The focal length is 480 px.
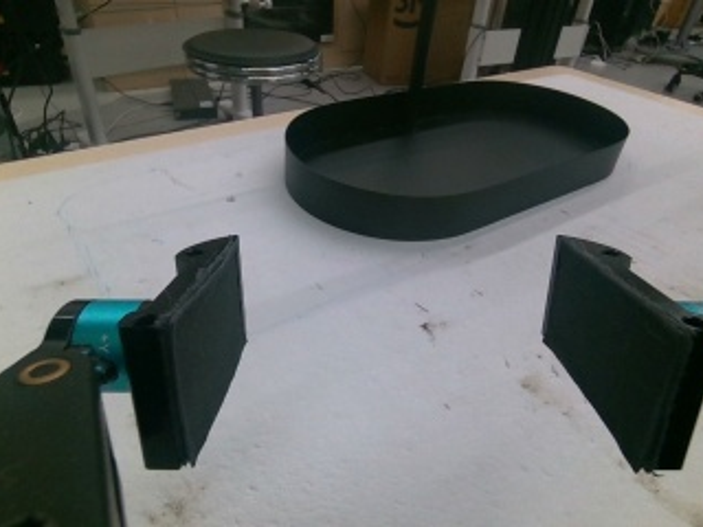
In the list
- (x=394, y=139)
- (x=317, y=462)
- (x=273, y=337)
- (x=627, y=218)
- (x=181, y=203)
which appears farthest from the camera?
(x=394, y=139)

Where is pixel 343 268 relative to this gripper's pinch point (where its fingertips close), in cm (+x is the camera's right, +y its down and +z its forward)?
(-1.4, -0.5, 14.2)

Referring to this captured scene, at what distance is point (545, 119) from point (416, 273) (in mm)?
281

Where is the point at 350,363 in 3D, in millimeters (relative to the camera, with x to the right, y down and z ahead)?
(-1, 43, 204)

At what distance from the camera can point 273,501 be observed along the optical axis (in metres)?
0.155

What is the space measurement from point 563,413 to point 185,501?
144mm

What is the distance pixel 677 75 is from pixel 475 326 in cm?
371.6

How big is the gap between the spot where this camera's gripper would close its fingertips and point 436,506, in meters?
0.087

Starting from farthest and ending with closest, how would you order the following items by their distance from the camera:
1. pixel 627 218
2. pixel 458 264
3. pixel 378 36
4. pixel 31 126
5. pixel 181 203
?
pixel 378 36, pixel 31 126, pixel 627 218, pixel 181 203, pixel 458 264

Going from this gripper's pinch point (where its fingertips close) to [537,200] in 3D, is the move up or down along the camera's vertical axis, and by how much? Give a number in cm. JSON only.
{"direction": "up", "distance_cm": 5.0}

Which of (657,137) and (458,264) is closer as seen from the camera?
(458,264)

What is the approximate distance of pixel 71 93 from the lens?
7.060ft

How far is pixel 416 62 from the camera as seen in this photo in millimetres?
385

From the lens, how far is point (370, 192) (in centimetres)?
26.3

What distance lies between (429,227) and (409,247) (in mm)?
16

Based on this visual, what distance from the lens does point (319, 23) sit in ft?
8.802

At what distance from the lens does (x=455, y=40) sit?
2.517 meters

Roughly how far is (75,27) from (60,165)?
4.627 ft

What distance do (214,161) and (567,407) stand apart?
0.909ft

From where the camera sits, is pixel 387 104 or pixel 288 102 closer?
pixel 387 104

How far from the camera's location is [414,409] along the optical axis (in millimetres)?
187

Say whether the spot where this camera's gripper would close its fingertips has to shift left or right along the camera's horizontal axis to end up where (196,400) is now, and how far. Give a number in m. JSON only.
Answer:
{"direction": "left", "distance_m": 0.037}

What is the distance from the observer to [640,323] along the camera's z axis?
0.079 metres

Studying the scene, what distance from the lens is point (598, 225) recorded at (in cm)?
31.1

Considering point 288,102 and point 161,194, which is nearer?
point 161,194

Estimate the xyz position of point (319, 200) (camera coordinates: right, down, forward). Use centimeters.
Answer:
(-1.9, -3.7, 28.5)

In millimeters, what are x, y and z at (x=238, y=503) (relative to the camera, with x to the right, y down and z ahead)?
(-37, 78, 154)
